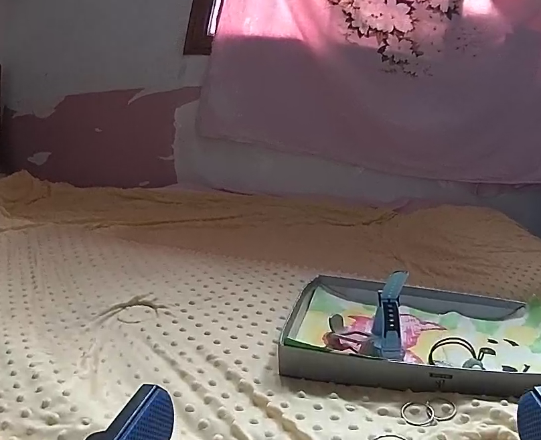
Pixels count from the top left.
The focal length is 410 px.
Say which is nearer to the lens: the surface at [75, 315] or the shallow grey tray at [433, 380].
1. the shallow grey tray at [433, 380]
2. the surface at [75, 315]
1.
Say which is nearer to the lens: the pink cloth at [393, 74] or the blue watch at [390, 318].
1. the blue watch
2. the pink cloth
1.
Say which is nearer to the lens: the surface at [254, 183] or the surface at [511, 267].
1. the surface at [254, 183]
2. the surface at [511, 267]
2.
